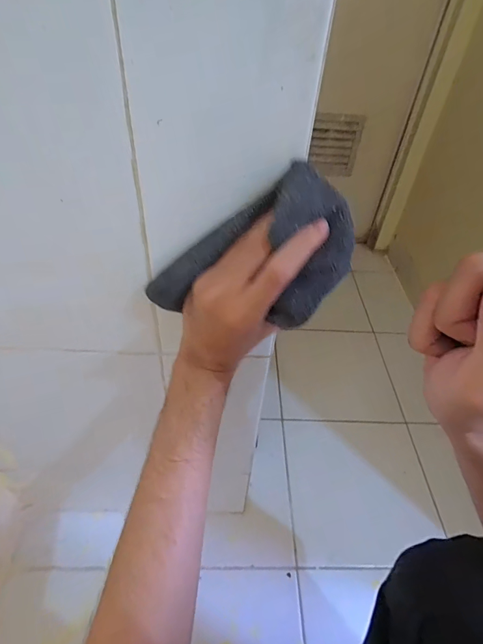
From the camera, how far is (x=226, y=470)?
0.763 m

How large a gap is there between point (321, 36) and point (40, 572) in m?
0.842

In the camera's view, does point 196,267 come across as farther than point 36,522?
No

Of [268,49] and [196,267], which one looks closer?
[268,49]

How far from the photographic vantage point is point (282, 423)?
865mm

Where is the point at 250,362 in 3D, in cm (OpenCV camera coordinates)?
(2.1, 9.0, 83.6)

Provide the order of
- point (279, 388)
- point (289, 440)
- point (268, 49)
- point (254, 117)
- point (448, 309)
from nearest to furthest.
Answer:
point (448, 309), point (268, 49), point (254, 117), point (289, 440), point (279, 388)

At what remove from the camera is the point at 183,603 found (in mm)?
266

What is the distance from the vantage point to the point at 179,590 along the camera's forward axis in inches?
10.41

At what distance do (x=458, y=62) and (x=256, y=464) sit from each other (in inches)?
44.06

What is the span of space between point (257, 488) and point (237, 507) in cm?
5.8

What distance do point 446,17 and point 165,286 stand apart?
45.01 inches

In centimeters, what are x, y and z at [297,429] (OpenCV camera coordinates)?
(12.4, 23.9, 84.6)

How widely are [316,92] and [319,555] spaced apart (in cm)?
71.8

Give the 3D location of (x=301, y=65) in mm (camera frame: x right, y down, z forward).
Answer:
(34, -147, 216)

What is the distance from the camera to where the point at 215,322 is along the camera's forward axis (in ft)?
0.892

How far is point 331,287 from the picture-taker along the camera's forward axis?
26.0 cm

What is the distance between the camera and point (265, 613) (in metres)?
0.629

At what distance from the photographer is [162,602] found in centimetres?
25.2

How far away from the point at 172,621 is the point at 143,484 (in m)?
0.089

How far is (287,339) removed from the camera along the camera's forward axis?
105.4 centimetres

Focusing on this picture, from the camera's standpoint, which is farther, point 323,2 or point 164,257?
point 164,257

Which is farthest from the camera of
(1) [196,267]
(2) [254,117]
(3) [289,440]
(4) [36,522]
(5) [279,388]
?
(5) [279,388]
